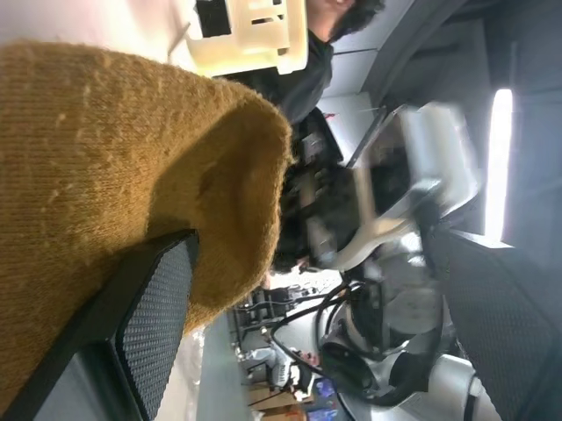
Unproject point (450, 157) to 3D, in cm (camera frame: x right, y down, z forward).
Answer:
(6.6, -2.2, 13.7)

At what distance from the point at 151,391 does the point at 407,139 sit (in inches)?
5.01

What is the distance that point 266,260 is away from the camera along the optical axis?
0.385 feet

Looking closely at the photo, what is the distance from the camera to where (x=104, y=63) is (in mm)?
62

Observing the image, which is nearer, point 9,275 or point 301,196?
point 9,275

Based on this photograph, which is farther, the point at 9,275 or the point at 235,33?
the point at 235,33

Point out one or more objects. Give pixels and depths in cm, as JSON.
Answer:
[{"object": "sock", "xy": [97, 158], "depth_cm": 6.6}]

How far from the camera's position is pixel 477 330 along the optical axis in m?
0.08

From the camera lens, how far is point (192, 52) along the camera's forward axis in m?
0.36

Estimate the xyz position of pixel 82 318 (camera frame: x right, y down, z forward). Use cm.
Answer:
(-3.4, 1.8, 5.7)

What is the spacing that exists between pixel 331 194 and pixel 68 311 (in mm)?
137

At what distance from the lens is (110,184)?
70mm

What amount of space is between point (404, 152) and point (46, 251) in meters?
0.13

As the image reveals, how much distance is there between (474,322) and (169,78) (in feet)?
0.28

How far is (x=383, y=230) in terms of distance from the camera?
0.17 metres

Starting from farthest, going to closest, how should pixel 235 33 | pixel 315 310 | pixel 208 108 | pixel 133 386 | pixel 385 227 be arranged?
pixel 315 310 → pixel 235 33 → pixel 385 227 → pixel 208 108 → pixel 133 386

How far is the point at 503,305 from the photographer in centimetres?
6.6

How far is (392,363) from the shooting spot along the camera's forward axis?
292 millimetres
